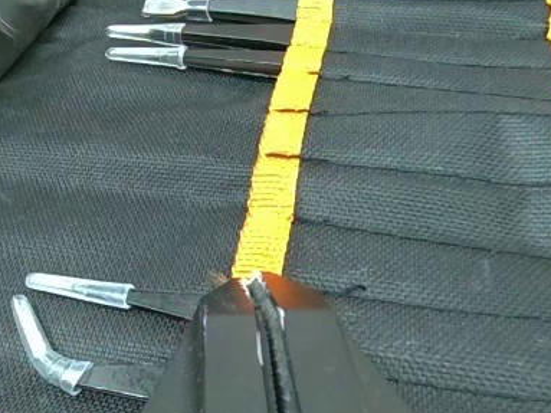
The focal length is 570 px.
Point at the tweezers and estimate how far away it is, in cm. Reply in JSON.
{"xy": [256, 36], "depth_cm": 16.3}
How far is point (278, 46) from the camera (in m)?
0.160
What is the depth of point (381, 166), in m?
0.124
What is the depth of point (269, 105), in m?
0.142
